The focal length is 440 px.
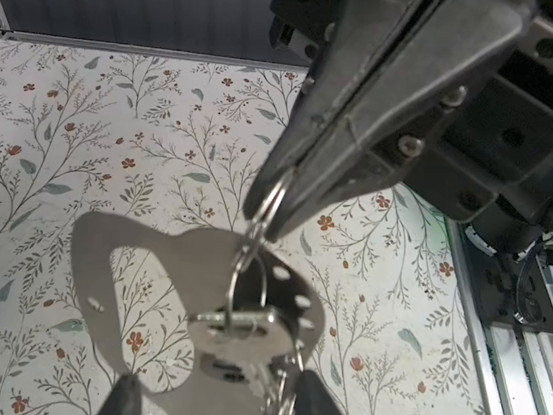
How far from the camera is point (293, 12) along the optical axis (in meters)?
0.162

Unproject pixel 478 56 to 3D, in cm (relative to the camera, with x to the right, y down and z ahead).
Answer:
(4.8, -3.5, 11.2)

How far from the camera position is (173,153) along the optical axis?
0.554m

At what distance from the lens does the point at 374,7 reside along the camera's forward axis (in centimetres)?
11.4

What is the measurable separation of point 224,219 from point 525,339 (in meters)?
0.313

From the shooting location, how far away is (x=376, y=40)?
4.38 inches

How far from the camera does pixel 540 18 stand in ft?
0.433

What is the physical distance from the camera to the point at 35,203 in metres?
0.489

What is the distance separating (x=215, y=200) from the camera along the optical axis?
1.716 feet

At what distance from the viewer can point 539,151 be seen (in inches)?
5.76

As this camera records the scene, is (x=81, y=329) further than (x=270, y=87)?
No

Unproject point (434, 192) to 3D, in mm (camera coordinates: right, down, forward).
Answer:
(54, -6, 167)

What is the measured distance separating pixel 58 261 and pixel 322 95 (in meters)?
0.433

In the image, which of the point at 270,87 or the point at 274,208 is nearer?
the point at 274,208

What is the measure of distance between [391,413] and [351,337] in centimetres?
6.4

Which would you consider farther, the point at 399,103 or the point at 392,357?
the point at 392,357

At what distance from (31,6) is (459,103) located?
78.9 centimetres

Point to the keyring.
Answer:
(237, 333)
